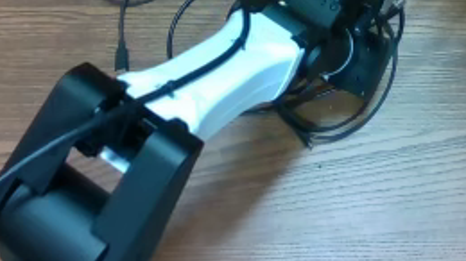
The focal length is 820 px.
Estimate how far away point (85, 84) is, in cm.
47.7
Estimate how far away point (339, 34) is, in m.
0.774
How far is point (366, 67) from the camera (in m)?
0.815
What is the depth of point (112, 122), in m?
0.501
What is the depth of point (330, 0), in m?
0.709
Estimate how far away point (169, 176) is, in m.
0.458
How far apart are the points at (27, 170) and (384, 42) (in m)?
0.418
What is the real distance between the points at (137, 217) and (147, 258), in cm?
6.4
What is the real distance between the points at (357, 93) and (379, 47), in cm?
5.1
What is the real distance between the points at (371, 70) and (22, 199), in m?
0.411
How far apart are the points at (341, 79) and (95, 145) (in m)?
0.353
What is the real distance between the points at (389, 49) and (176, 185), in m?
0.405
